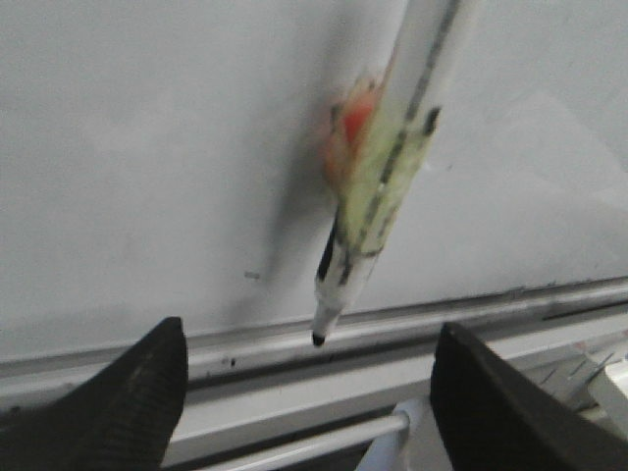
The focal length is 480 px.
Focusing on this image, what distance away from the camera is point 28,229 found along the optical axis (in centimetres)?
11.3

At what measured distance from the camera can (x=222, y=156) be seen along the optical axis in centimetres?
12.2

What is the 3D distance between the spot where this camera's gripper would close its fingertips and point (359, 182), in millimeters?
43

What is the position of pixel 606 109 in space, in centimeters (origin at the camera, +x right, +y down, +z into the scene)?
(10.8, -4.0, 18.1)

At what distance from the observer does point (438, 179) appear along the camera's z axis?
16.3 cm

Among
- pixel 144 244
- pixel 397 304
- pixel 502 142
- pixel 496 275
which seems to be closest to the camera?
pixel 144 244

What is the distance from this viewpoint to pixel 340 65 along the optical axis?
0.395 ft

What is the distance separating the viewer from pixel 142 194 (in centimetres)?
11.9

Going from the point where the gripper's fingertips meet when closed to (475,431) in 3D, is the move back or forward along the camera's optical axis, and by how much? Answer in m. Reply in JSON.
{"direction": "back", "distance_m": 0.025}

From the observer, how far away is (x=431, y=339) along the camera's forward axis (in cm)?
23.9

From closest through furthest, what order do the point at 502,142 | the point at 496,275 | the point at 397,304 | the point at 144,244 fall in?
the point at 144,244
the point at 502,142
the point at 397,304
the point at 496,275

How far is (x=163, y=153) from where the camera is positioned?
11.5 centimetres

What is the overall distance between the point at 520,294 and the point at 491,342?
4.9 cm

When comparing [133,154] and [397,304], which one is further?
[397,304]

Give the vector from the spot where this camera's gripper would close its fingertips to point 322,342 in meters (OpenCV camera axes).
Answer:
(0.003, 0.011, 0.052)

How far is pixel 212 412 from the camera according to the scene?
0.641ft

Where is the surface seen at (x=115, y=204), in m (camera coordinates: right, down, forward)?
(-0.048, -0.003, 0.118)

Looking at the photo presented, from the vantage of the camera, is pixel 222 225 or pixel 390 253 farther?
pixel 390 253

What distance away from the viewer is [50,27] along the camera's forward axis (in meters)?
0.091

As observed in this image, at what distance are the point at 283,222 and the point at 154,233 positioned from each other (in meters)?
0.037

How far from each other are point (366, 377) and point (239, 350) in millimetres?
89

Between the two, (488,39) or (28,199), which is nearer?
(28,199)

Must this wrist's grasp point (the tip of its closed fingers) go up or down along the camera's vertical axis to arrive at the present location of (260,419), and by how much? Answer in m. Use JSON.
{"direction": "down", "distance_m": 0.052}

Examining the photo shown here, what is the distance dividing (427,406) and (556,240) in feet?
0.399

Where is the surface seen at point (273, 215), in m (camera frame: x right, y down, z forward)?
(-0.012, 0.000, 0.141)

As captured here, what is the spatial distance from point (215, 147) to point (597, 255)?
8.88 inches

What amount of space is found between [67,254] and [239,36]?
0.068 metres
